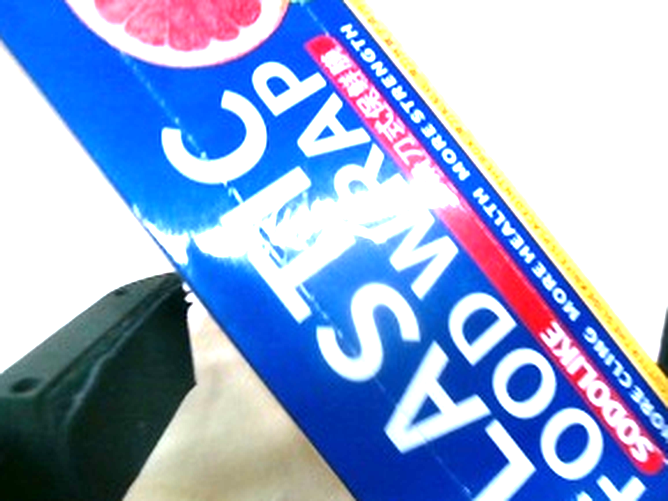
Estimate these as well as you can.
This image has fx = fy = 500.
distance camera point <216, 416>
Roughly 11.2 centimetres.
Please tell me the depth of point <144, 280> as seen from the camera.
Depth: 8.8 centimetres.
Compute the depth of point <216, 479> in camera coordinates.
Roughly 10.9 centimetres.
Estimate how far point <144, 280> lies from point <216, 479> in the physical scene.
Roughly 4.9 centimetres in a straight line.
